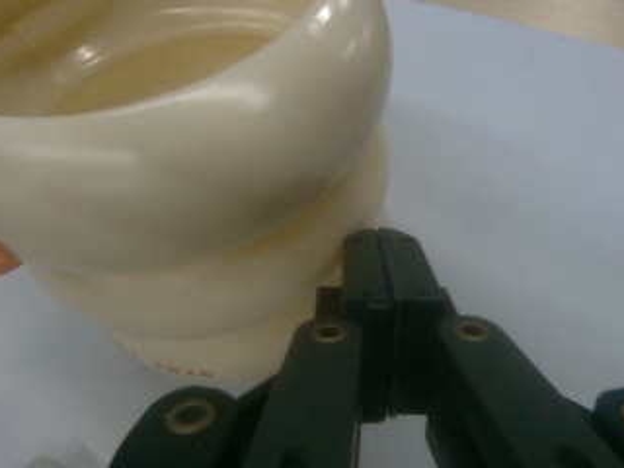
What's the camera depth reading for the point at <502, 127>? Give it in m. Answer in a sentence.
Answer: From the lens, the point at <502, 127> is about 0.191 m away.
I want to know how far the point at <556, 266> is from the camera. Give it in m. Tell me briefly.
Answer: The point at <556, 266> is at a depth of 0.148 m.
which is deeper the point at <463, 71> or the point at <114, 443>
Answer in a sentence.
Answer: Between the point at <463, 71> and the point at <114, 443>, the object deeper in the scene is the point at <463, 71>.
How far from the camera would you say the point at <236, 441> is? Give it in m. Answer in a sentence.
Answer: From the look of it, the point at <236, 441> is 0.055 m from the camera.
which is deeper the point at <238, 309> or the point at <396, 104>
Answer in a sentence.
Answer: Of the point at <238, 309> and the point at <396, 104>, the one with the larger depth is the point at <396, 104>.
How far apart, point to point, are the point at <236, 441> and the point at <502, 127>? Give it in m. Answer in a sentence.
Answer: The real-world distance between the point at <236, 441> and the point at <502, 127> is approximately 0.184 m.
